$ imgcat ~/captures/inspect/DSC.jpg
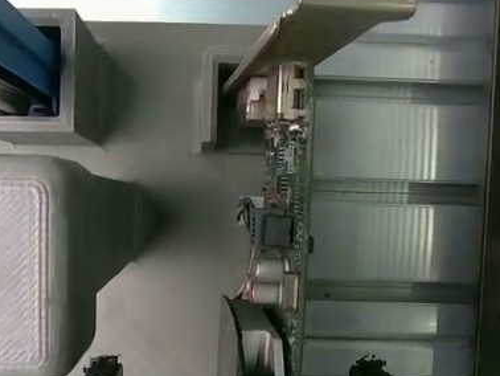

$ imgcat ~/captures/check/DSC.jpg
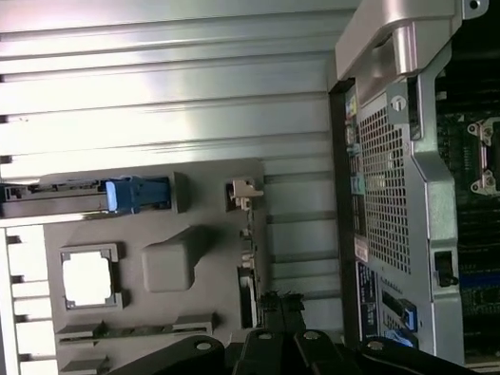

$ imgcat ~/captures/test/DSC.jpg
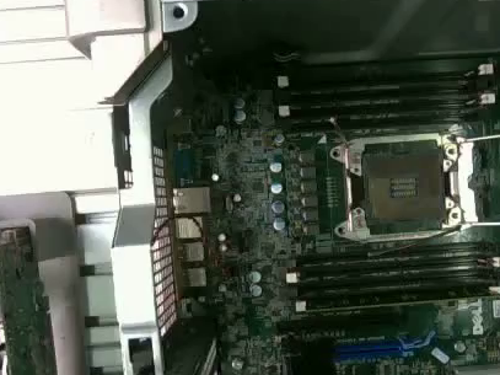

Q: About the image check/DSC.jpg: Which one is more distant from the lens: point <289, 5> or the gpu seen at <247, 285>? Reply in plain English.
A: Point <289, 5> is farther.
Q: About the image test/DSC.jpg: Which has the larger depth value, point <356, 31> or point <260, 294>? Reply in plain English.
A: The more distant is point <260, 294>.
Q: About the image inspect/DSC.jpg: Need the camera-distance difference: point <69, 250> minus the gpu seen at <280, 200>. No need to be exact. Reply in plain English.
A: My estimate is -8 cm.
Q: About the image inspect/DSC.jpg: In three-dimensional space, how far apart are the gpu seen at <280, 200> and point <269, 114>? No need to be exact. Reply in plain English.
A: 2 cm or so.
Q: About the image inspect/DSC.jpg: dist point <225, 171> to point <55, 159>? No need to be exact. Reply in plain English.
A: Estimated: 14 cm.
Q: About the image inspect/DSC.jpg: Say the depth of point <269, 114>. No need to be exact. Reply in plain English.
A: Roughly 14 cm from the viewpoint.
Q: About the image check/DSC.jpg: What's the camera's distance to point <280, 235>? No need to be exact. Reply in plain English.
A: 37 cm, roughly.
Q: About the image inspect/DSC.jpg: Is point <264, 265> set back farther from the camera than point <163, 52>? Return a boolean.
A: false
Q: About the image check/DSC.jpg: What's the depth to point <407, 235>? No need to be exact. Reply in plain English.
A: Looks like 23 cm.
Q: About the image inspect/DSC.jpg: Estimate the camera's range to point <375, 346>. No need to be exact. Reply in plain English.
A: Close to 21 cm.
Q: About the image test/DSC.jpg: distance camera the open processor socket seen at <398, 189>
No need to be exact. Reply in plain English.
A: Looks like 35 cm.
